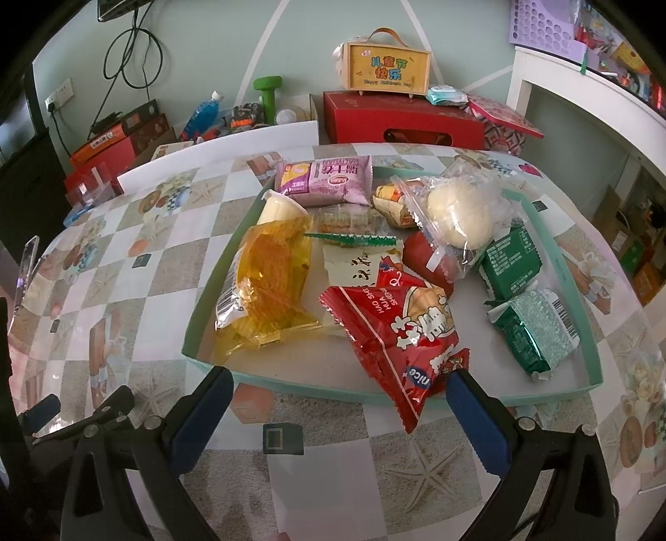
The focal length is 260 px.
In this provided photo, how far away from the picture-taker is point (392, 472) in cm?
12.0

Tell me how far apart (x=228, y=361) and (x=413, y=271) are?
15.4 centimetres

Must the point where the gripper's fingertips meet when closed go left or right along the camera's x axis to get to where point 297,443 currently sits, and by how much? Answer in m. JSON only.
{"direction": "left", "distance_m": 0.024}

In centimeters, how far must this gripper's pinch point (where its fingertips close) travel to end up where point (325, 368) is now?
3.2

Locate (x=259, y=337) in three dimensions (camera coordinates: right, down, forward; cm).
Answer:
(-4.4, 2.5, 14.2)

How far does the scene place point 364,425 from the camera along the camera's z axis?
13.9 cm

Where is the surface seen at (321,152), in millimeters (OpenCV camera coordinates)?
(-22, -204, 331)

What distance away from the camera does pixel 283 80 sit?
48.5 centimetres

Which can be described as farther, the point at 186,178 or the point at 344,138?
the point at 344,138

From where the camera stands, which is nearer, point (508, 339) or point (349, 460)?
point (349, 460)

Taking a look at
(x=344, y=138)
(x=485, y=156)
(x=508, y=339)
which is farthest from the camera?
(x=344, y=138)

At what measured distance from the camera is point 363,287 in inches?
4.47

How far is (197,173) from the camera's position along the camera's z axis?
0.321 m

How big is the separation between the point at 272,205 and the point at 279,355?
12.1cm

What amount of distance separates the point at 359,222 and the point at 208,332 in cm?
13.5

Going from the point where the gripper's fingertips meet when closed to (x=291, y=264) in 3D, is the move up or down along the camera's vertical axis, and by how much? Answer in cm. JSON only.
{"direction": "up", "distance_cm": 5.5}

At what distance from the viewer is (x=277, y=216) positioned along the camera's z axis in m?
0.198

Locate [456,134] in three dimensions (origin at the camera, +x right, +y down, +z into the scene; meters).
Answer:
(0.248, -0.330, 0.415)

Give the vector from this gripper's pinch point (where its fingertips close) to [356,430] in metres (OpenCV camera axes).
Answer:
(0.011, 0.045, 0.008)

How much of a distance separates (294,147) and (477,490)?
480 mm

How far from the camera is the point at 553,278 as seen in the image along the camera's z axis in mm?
177

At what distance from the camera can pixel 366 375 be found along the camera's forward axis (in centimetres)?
15.5

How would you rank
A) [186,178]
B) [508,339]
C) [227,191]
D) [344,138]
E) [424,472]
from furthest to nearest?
[344,138] > [186,178] > [227,191] > [508,339] > [424,472]

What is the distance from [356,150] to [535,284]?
0.296 m

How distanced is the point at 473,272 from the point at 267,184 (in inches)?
8.46

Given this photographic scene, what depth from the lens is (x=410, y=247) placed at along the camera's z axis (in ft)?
0.648

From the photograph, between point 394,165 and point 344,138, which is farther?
point 344,138
